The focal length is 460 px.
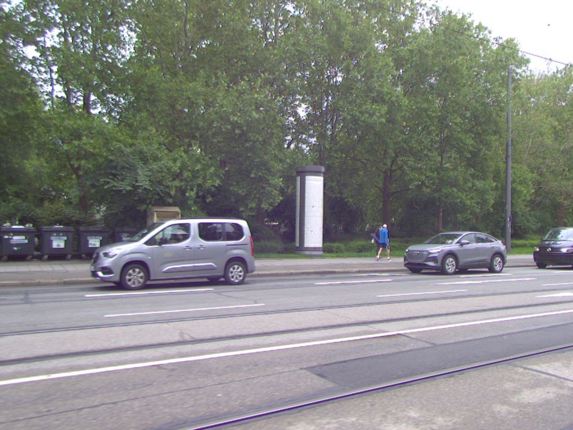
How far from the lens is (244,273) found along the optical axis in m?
13.0

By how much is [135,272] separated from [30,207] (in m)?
9.57

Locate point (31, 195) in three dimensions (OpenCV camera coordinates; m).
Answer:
(-12.05, -0.90, 21.41)

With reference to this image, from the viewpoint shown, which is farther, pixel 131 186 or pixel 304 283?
pixel 131 186

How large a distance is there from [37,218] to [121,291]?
1313 centimetres

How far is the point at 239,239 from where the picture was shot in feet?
42.4

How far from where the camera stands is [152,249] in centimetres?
1160

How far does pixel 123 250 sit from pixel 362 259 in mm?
12431

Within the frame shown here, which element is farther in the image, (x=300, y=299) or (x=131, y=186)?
(x=131, y=186)

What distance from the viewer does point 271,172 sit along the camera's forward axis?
21.0m

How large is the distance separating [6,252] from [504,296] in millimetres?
17375

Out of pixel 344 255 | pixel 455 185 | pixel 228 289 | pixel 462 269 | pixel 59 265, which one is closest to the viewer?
pixel 228 289

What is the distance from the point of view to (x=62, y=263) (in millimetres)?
15522

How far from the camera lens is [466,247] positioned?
17.8m

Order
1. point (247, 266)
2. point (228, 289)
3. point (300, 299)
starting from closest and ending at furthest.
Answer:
point (300, 299)
point (228, 289)
point (247, 266)

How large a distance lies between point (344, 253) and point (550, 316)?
15979 millimetres

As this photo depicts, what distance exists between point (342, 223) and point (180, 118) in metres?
16.8

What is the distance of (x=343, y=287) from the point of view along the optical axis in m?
11.4

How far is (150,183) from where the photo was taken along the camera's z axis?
60.0ft

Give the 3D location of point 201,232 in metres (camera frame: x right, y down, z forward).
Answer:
(-2.32, 0.47, 12.38)

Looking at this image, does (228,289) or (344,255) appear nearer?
(228,289)

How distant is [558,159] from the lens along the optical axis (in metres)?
43.1

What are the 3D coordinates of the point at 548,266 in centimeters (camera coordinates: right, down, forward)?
(1136, 215, 2027)
